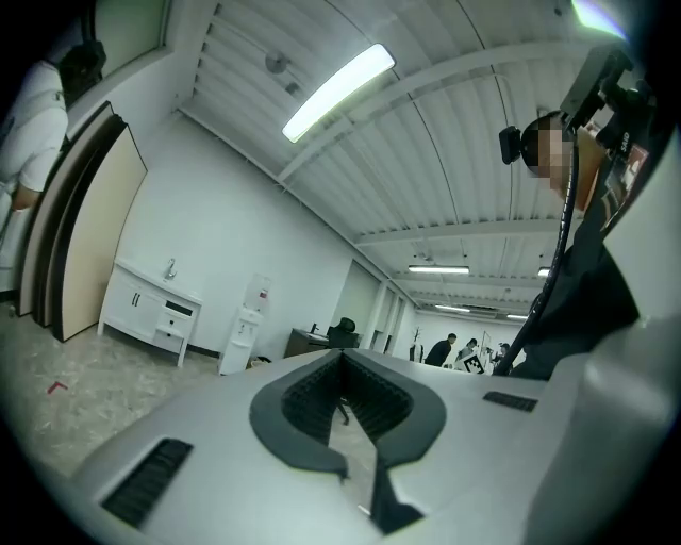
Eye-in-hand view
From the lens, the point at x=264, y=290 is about 191 cm away.
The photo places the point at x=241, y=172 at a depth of 193 cm.
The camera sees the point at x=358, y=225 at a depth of 307 cm.
